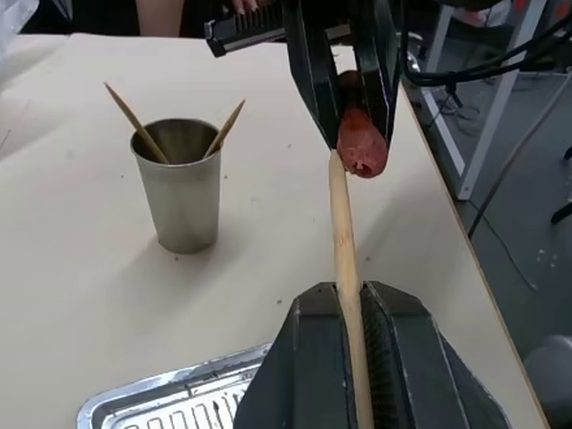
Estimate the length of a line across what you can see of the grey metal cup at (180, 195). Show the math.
Actual size ≈ 9.7 cm
Edge pixels: (171, 119), (188, 253)
Apparent size = √((188 - 171)² + (253 - 119)²) = 135 px
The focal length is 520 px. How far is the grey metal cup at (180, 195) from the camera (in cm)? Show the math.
Distance = focal length · actual size / apparent size = 520 · 9.7 / 135 = 37.4 cm
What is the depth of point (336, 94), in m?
0.179
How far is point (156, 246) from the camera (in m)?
0.388
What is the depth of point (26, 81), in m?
0.574
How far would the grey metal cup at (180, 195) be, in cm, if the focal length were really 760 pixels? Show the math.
Distance = focal length · actual size / apparent size = 760 · 9.7 / 135 = 54.6 cm
